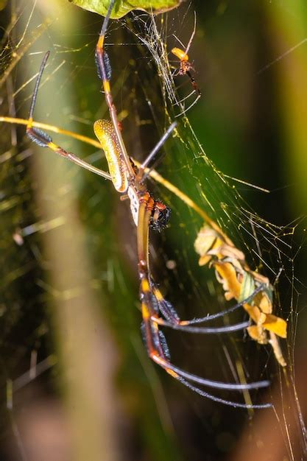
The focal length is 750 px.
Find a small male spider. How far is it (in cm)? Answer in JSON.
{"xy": [185, 61], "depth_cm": 19.4}
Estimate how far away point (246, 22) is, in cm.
24.0
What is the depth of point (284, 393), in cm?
21.6
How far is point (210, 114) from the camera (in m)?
0.26
